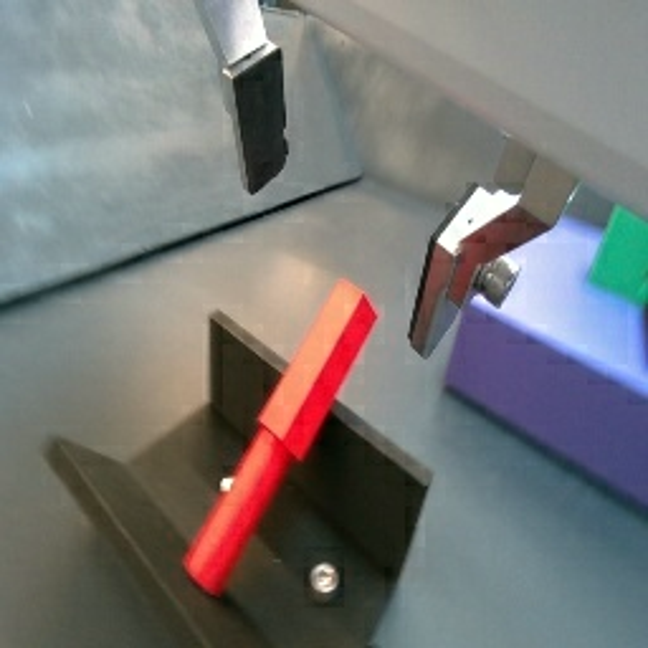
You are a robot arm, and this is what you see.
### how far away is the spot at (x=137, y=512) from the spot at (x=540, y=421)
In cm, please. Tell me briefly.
Measured point to point, the spot at (x=540, y=421) and the spot at (x=137, y=512) are 22.0 centimetres apart.

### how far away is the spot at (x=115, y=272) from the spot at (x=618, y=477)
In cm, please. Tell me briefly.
Measured point to point, the spot at (x=618, y=477) and the spot at (x=115, y=272) are 35.2 centimetres apart.

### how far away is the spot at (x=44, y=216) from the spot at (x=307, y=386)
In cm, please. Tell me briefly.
Measured point to point, the spot at (x=307, y=386) and the spot at (x=44, y=216) are 24.4 centimetres apart.

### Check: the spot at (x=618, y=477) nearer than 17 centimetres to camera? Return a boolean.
false

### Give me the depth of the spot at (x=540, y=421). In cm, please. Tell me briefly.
In camera coordinates, the spot at (x=540, y=421) has a depth of 23.6 centimetres.

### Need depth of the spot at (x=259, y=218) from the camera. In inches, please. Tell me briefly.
Relative to the camera, the spot at (x=259, y=218) sits at a depth of 16.8 inches.

